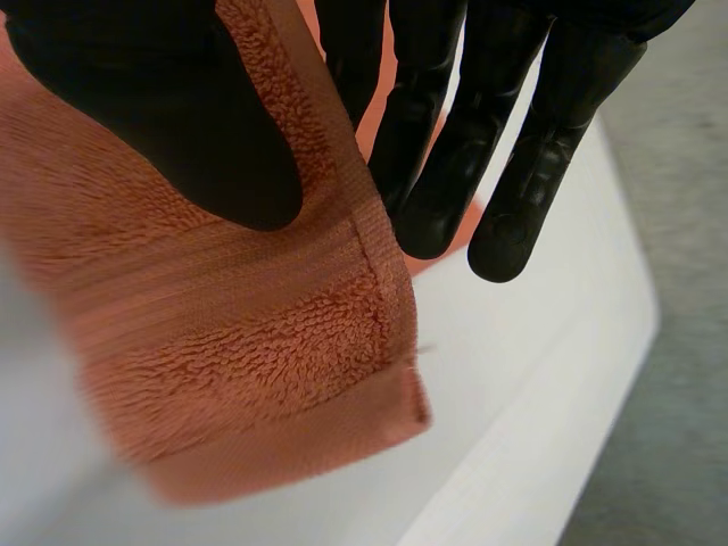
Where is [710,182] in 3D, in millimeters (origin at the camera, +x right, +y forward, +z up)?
(430, 544, 106)

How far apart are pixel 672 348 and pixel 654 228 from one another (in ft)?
0.604

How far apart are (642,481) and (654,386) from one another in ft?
0.657

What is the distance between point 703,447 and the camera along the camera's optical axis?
0.667 metres

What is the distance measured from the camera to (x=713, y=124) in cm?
52.3

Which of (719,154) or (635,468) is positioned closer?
(719,154)

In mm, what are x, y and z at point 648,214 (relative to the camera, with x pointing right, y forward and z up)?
(392, 602, 74)

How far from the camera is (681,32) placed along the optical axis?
20.09 inches

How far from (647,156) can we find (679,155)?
1.35 inches

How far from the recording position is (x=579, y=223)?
513 mm

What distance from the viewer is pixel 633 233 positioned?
61.1 centimetres

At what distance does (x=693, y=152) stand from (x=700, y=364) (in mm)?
299

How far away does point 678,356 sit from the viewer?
2.110 ft

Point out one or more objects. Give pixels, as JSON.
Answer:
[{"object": "flat woven hem", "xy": [297, 445]}]

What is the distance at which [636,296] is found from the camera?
1.938 ft

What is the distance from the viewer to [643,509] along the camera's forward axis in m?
0.776
